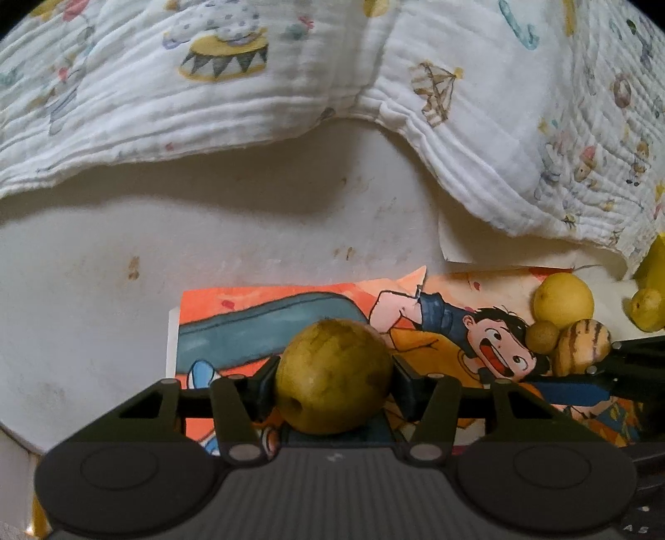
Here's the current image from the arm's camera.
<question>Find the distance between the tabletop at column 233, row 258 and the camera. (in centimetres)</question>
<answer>19.1 centimetres.</answer>
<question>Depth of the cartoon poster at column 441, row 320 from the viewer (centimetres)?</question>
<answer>21.5 centimetres.</answer>
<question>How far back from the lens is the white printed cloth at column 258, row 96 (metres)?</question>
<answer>0.101 metres.</answer>
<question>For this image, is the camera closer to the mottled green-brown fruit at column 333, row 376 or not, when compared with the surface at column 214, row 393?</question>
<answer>No.</answer>
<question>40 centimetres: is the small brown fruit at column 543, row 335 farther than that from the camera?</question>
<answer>No.</answer>
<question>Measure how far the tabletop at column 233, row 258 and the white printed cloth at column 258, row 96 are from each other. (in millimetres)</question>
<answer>112 millimetres.</answer>
